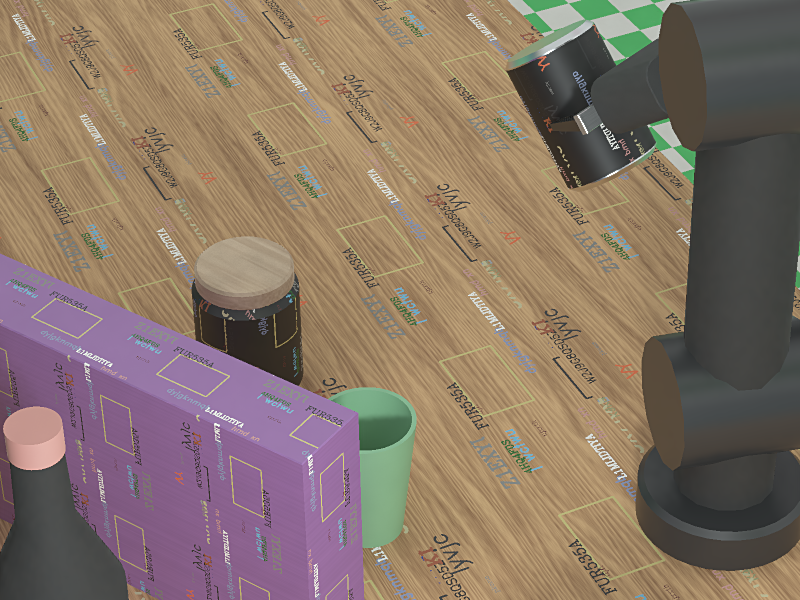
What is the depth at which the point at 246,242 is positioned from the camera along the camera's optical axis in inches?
65.13

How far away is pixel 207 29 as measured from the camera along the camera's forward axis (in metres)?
2.080

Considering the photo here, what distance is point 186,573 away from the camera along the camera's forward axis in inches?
58.59

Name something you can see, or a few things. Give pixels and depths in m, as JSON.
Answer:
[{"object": "jar", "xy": [250, 305], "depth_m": 1.613}]

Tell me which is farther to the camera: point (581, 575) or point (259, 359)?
point (259, 359)

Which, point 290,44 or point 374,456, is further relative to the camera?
point 290,44

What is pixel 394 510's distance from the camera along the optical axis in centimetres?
154.4

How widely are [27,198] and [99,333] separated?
1.482 ft

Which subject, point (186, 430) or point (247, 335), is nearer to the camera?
point (186, 430)

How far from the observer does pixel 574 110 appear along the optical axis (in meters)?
1.722

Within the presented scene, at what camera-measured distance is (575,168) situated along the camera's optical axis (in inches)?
68.48

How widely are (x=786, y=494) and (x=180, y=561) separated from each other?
0.398 meters

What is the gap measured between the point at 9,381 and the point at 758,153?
0.491 metres

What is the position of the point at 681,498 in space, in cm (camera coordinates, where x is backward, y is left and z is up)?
(-154.3, -18.4, -13.0)

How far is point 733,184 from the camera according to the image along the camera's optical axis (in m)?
1.383

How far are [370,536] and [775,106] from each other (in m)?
0.414

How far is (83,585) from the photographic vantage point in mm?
1243

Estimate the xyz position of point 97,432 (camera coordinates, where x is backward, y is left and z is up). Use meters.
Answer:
(-1.463, 0.188, -0.082)
